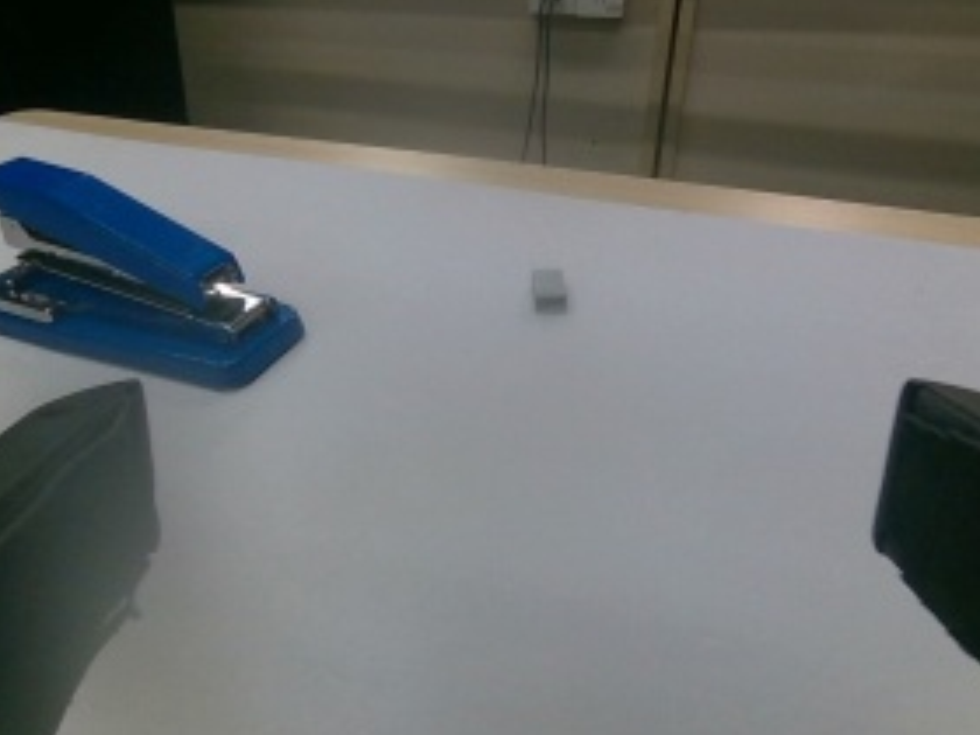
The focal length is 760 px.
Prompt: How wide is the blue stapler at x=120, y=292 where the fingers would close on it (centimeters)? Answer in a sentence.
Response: A grasp on the blue stapler at x=120, y=292 requires a jaw opening of about 5.9 cm.

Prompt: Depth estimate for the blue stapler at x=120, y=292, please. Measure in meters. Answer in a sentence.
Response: The blue stapler at x=120, y=292 appears at a camera distance of 0.288 m.

